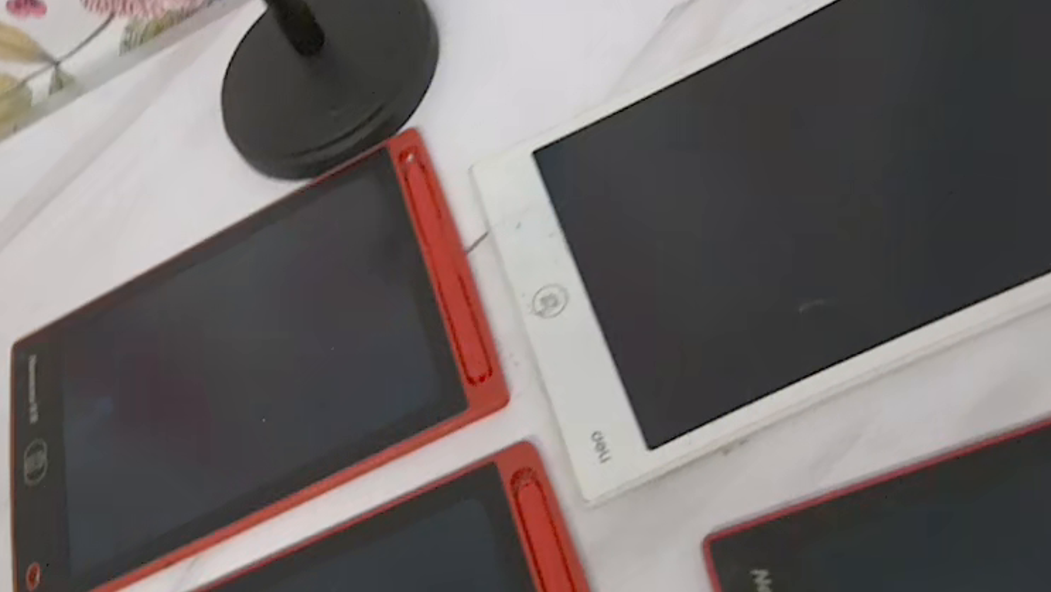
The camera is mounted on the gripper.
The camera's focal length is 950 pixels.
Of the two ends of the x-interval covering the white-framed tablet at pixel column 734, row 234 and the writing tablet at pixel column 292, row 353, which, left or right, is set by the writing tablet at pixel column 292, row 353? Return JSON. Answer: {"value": "left"}
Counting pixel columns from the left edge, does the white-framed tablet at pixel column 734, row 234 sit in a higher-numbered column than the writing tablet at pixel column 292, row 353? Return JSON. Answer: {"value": "yes"}
